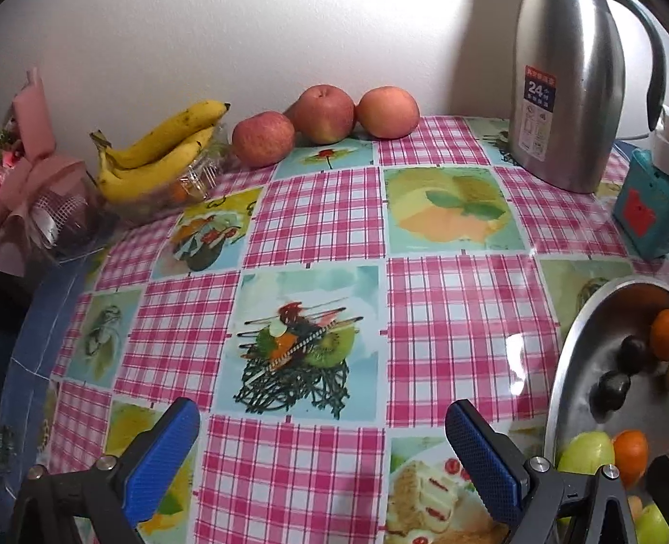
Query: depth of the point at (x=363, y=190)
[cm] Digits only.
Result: 28.0
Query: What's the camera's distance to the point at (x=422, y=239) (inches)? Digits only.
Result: 9.1
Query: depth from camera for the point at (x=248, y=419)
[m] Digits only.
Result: 0.175
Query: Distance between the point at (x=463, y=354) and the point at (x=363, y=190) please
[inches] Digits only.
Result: 7.0
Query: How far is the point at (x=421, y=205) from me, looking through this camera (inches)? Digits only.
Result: 10.0
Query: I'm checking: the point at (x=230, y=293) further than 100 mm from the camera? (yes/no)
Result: yes
